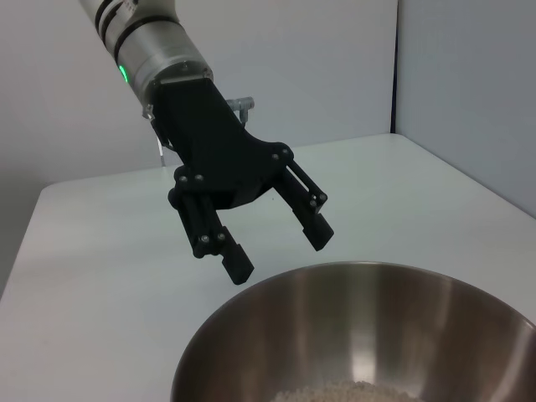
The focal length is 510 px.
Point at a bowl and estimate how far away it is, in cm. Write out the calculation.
Location: (377, 311)
Endpoints: (353, 262), (353, 380)
Size in the image = 380 − 262 = 118 px
Real size ≈ 8.8 cm
Distance = focal length × real size / size in the image = 510 × 8.8 / 118 = 38.0 cm
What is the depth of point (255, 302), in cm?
37.5
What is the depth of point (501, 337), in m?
0.335
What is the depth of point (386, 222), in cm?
61.8
